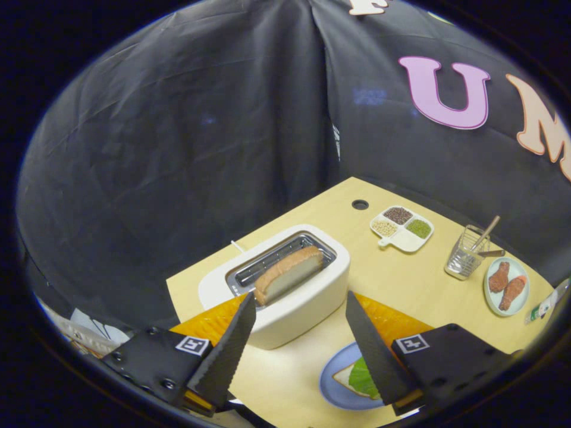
From where the picture was taken, the orange mat at <391, 321> is about 3 inches away.
The spot at <217, 223> sits deeper in the scene than the spot at <418, 138>, by 9 inches.
The z-distance from the camera to the white toaster at <301, 300> is 8 inches.
The picture puts the spot at <309, 207> at a depth of 26 inches.
Relative to the camera, the spot at <327, 160> sits at a depth of 36 inches.
